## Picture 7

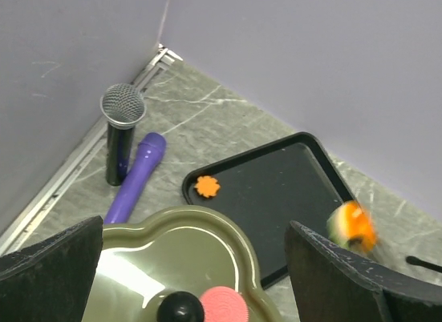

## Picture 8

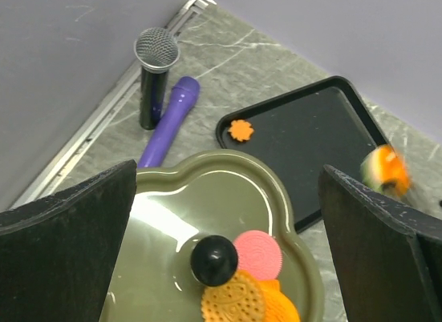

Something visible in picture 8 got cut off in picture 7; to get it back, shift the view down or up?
down
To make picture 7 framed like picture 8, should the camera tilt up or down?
down
